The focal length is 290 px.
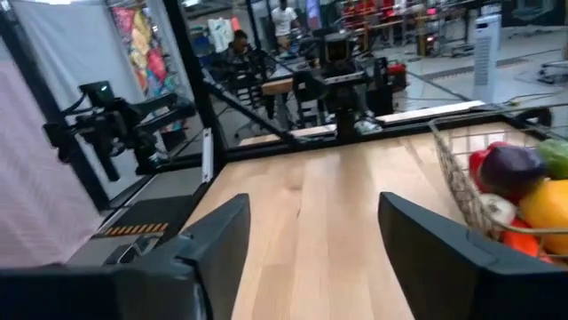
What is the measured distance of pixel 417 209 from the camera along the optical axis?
0.307ft

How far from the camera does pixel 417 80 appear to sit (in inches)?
148.49

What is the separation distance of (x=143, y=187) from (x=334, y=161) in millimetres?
2806

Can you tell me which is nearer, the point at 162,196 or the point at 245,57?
the point at 245,57

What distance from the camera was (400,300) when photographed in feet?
1.053

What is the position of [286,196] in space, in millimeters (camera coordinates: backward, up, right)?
(-580, -69, 6)

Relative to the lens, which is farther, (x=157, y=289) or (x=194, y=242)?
(x=194, y=242)

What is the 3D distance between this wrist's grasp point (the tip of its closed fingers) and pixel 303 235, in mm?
364

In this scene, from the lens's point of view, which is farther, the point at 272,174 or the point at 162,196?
the point at 162,196

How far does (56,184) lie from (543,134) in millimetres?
2775

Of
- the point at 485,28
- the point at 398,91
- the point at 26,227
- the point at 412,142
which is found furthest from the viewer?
the point at 398,91

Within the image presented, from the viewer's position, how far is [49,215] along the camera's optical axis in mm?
2089

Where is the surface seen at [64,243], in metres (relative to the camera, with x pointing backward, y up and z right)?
(-2.158, -0.615, -1.646)

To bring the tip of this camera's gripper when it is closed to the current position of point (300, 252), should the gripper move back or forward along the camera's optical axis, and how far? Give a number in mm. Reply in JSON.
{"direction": "forward", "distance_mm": 316}

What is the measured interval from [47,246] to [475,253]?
269.5 centimetres

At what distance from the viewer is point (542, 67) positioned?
320.1 centimetres

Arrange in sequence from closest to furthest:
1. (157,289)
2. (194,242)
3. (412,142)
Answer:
(157,289), (194,242), (412,142)

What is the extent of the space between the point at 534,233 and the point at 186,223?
0.529 meters

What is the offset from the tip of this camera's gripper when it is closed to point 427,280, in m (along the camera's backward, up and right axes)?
(0.031, -0.014, 0.028)

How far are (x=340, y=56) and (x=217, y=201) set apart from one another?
0.391m

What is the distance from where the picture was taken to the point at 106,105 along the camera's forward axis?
725 mm

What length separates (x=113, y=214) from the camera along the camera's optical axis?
8.464ft

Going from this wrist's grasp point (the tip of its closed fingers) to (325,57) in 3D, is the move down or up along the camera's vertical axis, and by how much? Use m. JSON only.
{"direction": "up", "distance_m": 0.223}

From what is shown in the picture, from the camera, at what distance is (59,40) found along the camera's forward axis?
2.249 metres

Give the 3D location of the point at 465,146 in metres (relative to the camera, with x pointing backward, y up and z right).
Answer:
(-0.598, 0.031, 0.379)

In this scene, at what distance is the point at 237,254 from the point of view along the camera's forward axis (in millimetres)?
93

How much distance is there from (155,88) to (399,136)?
3095 mm
